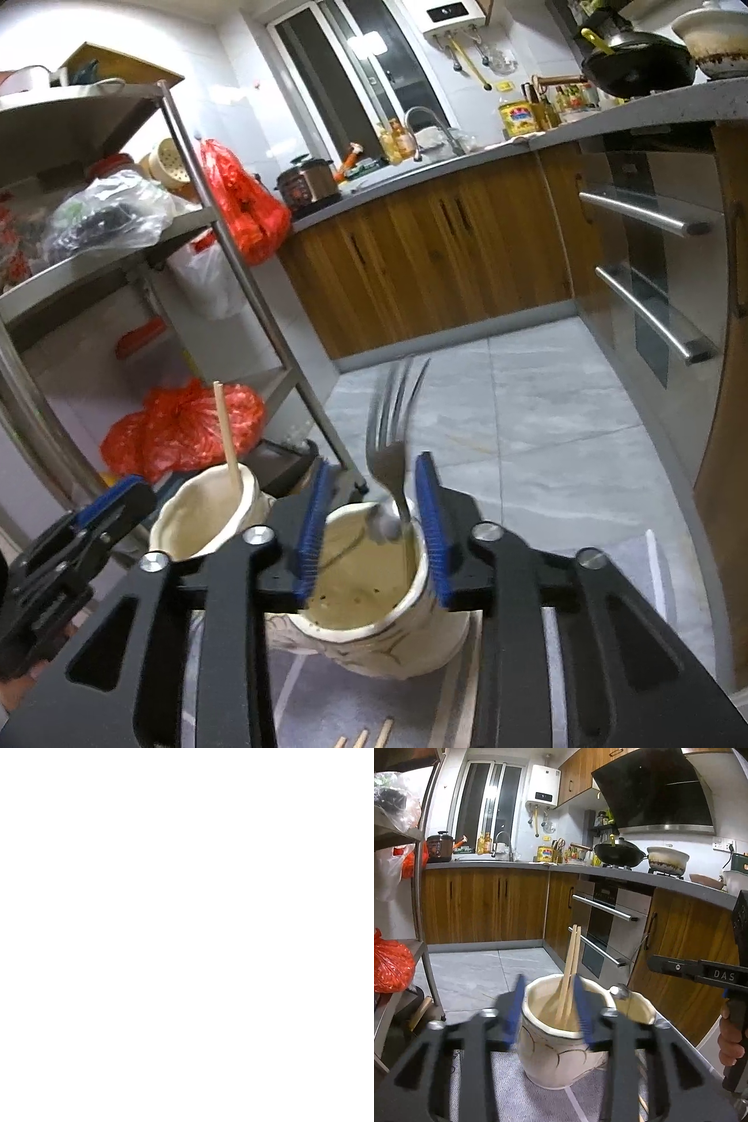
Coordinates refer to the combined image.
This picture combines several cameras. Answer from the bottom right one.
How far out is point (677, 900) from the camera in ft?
1.659

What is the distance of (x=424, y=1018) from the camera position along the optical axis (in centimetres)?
54.6

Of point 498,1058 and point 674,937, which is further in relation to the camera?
point 674,937

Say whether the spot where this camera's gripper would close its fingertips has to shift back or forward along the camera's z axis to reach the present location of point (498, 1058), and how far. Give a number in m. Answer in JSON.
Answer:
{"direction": "forward", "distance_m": 0.058}

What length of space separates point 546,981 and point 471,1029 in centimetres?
10.8

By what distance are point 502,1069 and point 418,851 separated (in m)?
0.701

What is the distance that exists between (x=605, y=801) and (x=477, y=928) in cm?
155.7

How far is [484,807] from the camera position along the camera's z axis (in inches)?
60.22

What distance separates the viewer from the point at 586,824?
5.509 feet

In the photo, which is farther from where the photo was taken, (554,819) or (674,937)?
(554,819)

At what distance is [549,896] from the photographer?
59.35 inches

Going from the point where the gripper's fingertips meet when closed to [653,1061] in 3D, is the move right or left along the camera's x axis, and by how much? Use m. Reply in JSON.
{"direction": "right", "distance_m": 0.056}

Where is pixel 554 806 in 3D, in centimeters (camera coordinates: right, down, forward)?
(-4.4, -146.0, 162.6)

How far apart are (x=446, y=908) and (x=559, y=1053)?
4.807 ft

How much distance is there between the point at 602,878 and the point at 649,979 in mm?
548

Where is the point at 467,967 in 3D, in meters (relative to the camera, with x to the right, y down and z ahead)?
(-0.716, 0.255, 1.216)

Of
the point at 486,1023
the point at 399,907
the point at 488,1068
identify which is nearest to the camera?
the point at 488,1068

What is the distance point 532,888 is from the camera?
4.851 feet

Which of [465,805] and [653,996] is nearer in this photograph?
[653,996]

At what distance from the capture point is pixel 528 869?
1.400 metres

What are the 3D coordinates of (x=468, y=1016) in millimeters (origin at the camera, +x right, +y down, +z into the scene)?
(-492, 444, 791)

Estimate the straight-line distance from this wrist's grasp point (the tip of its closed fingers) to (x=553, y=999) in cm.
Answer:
5.6

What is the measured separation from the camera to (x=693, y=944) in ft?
1.495

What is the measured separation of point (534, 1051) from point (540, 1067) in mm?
20

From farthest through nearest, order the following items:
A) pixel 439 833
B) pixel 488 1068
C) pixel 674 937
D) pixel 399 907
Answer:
pixel 439 833 > pixel 399 907 > pixel 674 937 > pixel 488 1068

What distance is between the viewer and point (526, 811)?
1.643m

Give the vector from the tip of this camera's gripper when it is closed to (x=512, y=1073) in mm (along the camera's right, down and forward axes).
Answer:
(-49, 143, 41)
